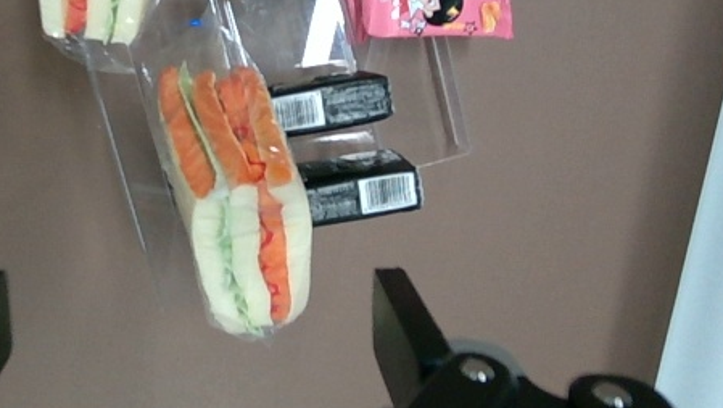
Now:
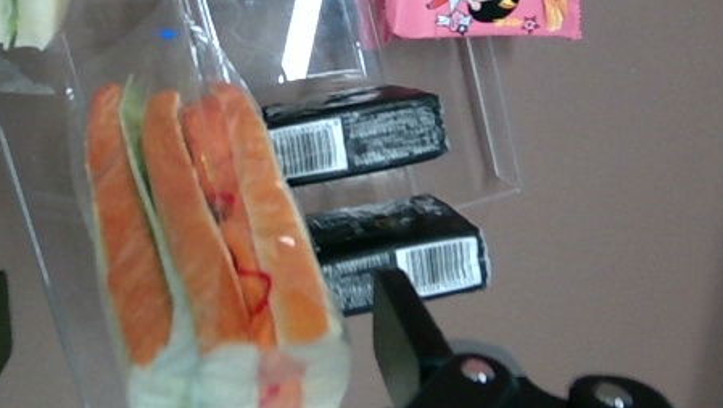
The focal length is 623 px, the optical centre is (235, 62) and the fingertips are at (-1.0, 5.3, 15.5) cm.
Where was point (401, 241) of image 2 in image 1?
[362, 175]
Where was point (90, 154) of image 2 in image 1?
[162, 107]
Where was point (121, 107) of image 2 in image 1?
[179, 81]
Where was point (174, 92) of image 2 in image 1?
[212, 72]
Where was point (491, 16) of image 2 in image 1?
[441, 21]
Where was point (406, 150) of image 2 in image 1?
[365, 113]
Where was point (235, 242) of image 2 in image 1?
[248, 149]
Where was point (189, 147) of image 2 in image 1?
[222, 103]
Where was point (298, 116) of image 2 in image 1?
[293, 90]
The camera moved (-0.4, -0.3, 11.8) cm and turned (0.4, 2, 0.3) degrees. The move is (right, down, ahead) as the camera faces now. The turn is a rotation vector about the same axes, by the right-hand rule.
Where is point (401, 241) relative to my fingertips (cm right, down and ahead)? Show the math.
In image 1: (362, 175)
Lens distortion: small
Without the rotation = (362, 175) rotated by (-0.4, -2, -0.3) degrees = (340, 178)
Shift in y = 178 - 241 = -63 px
Pixels from centre = 178 - 62 = 116 px
Depth = (focal length * move down - pixels from centre * move ahead) / shift = (623 * (-0.3) - 116 * 11.8) / (-63) = (-186.9 - 1368.8) / (-63) = -1555.7 / (-63) = 24.7 cm
Right of the camera = (x - centre x) * depth / focal length = (401 - 235) * 24.7 / 623 = 6.6 cm
Down from the camera = (y - centre y) * depth / focal length = (241 - 62) * 24.7 / 623 = 7.1 cm
From the fingertips = (right, down, depth) - fingertips = (6.6, 7.1, 24.7) - (-1.0, 5.3, 15.5) = (7.6, 1.8, 9.2) cm
Between the fingers? no
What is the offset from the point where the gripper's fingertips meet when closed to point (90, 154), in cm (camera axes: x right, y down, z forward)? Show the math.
In image 1: (162, 107)
Lens distortion: small
Without the rotation = (162, 107) rotated by (-0.4, -2, -0.3) degrees = (140, 112)
Shift in x = 140 - 90 = 50 px
Pixels from centre = 140 - 235 = -95 px
Depth = (focal length * move right - pixels from centre * move ahead) / shift = (623 * (-0.4) - (-95) * 11.8) / 50 = (-249.2 - (-1121)) / 50 = 871.8 / 50 = 17.4 cm
Right of the camera = (x - centre x) * depth / focal length = (90 - 235) * 17.4 / 623 = -4.0 cm
Down from the camera = (y - centre y) * depth / focal length = (154 - 62) * 17.4 / 623 = 2.6 cm
From the fingertips = (right, down, depth) - fingertips = (-4.0, 2.6, 17.4) - (-1.0, 5.3, 15.5) = (-3.0, -2.7, 1.9) cm
Between the fingers? no
